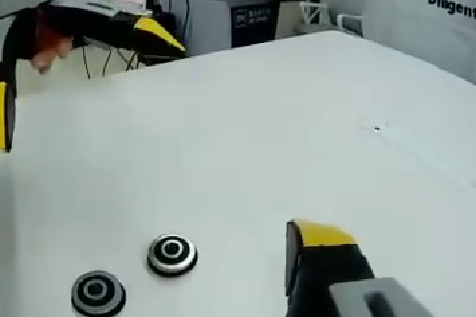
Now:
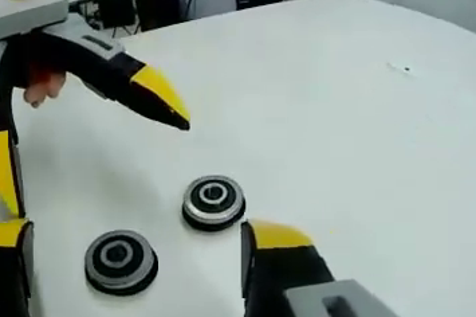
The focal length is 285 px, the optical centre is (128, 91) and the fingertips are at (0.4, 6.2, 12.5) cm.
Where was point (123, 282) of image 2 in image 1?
[100, 309]
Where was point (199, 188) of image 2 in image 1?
[161, 243]
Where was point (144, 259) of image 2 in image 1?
[115, 294]
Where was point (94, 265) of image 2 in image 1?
[79, 296]
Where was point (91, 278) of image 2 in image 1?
[76, 305]
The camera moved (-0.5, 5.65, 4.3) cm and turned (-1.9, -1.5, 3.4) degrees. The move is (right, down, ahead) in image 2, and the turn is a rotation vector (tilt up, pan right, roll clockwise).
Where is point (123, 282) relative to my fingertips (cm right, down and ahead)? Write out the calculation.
In image 1: (100, 309)
Lens distortion: too large to triangulate
Estimated depth ≈ 13.1 cm
Right of the camera ≈ -0.3 cm
Down from the camera ≈ 10.5 cm
Offset = (right, down, depth) - fingertips = (-0.3, 10.5, 13.1) - (0.4, 6.2, 12.5) = (-0.7, 4.3, 0.6) cm
Would closing now pinch that exact spot? no
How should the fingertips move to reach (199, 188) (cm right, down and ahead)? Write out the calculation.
In image 1: (161, 243)
Lens distortion: too large to triangulate
Estimated depth ≈ 18.4 cm
Right of the camera ≈ 4.9 cm
Down from the camera ≈ 6.7 cm
Offset = (right, down, depth) - fingertips = (4.9, 6.7, 18.4) - (0.4, 6.2, 12.5) = (4.5, 0.5, 5.9) cm
Would closing now pinch that exact spot? no
